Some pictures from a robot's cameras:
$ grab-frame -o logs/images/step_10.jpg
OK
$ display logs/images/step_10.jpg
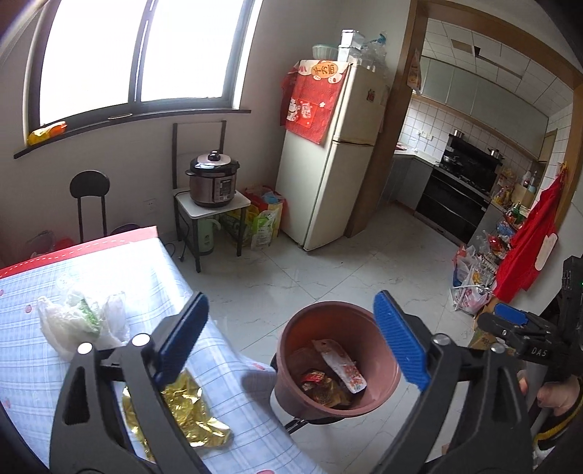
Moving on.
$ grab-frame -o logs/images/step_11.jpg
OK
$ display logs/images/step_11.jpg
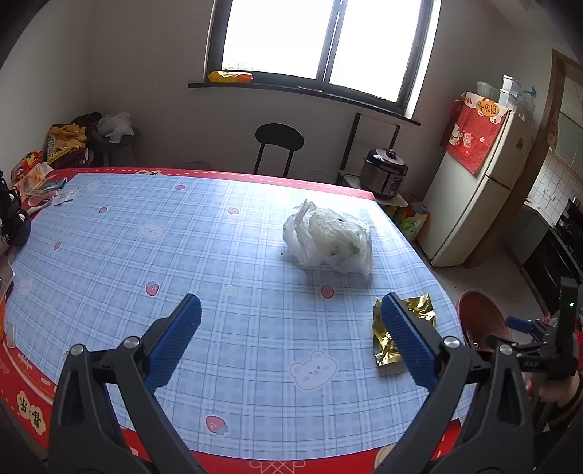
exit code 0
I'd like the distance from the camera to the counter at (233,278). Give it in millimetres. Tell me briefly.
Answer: Roughly 367 mm.
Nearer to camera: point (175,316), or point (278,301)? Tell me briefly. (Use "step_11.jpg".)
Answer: Point (175,316) sits closer.
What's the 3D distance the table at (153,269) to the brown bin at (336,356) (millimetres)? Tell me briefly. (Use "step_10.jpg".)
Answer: About 451 mm, straight-line.
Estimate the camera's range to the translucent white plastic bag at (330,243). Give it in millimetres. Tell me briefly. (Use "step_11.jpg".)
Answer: About 381 mm.
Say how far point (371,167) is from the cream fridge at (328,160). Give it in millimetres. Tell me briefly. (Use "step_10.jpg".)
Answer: Straight line: 545 mm.
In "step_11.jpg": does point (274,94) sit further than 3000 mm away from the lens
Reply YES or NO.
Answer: NO
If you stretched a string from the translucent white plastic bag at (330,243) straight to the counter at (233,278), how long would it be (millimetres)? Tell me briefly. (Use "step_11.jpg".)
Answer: The distance is about 175 mm.
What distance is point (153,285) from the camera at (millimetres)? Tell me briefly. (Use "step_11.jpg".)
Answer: It's about 319 mm away.
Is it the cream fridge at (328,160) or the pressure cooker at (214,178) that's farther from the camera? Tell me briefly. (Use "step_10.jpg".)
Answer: The cream fridge is deeper.
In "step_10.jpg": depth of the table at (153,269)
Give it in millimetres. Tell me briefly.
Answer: 402 mm, roughly.
